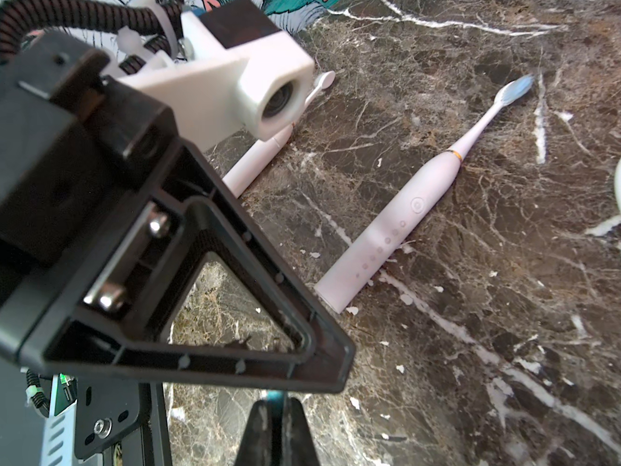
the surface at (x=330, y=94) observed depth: 0.360 m
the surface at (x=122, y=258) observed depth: 0.074 m
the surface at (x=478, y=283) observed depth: 0.209 m
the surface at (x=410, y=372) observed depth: 0.196 m
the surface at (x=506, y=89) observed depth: 0.252 m
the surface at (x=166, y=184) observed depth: 0.083 m
